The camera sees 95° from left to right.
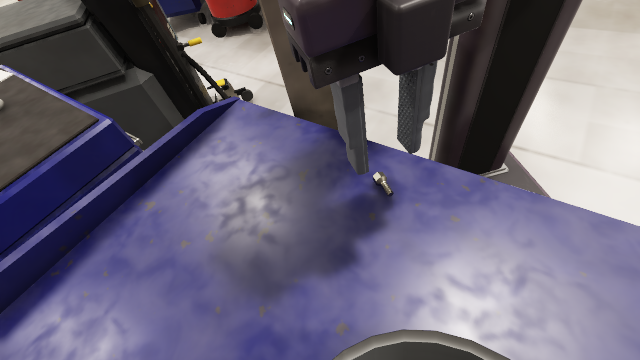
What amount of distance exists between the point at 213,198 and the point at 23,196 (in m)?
0.32

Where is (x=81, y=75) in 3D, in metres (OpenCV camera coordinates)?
(-0.943, -0.413, 1.159)

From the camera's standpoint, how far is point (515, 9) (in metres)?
0.59

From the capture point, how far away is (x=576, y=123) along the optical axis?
4.624 ft

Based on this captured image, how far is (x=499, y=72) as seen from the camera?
0.70 metres

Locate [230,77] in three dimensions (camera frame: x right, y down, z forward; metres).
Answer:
(-0.678, -0.777, 2.221)

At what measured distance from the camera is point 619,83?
151.8 centimetres

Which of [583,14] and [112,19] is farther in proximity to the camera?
[583,14]

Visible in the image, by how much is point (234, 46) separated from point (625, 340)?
9.200 ft

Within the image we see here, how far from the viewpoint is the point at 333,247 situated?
0.30 m

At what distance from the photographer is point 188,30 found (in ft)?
9.55

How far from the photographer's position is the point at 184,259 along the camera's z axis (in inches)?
12.79

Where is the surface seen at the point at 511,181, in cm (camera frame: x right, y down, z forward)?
(65.8, 0.5, 100.7)

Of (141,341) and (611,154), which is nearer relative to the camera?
(141,341)

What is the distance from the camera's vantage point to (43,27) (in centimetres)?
102.2

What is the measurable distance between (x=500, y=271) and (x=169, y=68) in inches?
56.87

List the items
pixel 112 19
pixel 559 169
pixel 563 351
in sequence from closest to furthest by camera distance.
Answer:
pixel 563 351 < pixel 112 19 < pixel 559 169

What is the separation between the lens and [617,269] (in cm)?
24.7

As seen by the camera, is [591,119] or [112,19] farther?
[591,119]

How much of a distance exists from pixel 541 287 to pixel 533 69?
67.4cm

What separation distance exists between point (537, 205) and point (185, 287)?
368mm

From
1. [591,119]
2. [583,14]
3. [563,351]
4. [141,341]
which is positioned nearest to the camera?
[563,351]

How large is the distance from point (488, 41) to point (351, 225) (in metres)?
0.57
